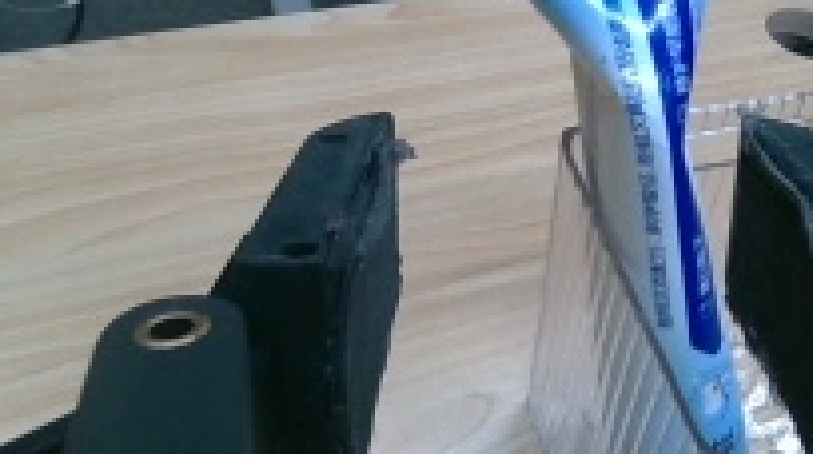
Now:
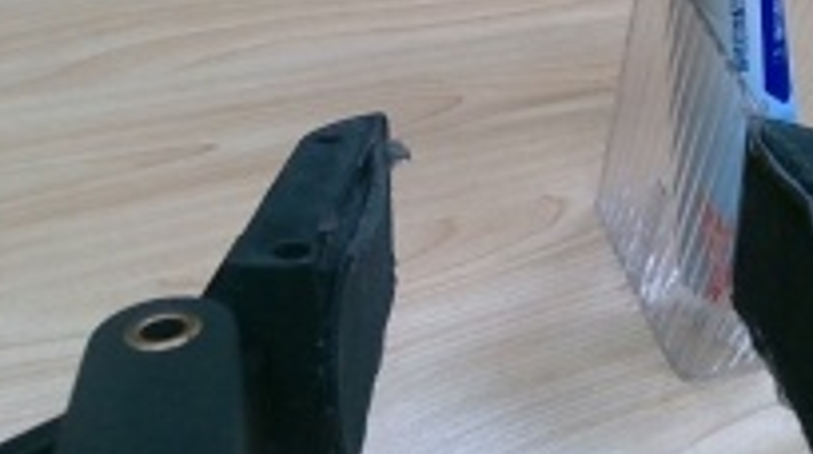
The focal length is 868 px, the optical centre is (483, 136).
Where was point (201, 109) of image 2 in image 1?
[96, 299]
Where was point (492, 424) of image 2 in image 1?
out of view
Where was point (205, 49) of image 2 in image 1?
[106, 222]
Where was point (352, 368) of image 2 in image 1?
on the gripper
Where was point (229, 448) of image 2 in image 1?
on the gripper
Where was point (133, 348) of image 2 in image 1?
on the gripper
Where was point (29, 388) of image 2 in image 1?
out of view
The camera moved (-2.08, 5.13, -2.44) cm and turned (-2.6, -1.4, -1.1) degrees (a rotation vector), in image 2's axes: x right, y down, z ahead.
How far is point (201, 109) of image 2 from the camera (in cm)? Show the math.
Same point in image 1: (96, 299)
Lens distortion: small
Corrected for the turn = (96, 299) rotated by (2.6, 1.4, 1.1) degrees = (121, 250)
Parallax in y = 250 - 109 = 141 px
Pixels from centre = 250 - 136 = 114 px
Depth = (focal length × move down - pixels from centre × move ahead) / parallax = (868 × 5.13 - 114 × (-2.44)) / 141 = (4452.84 - (-278.16)) / 141 = 4731 / 141 = 33.6 cm
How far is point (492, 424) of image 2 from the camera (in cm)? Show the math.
Same point in image 1: out of view, so can't triangulate
Estimated depth ≈ 25.4 cm
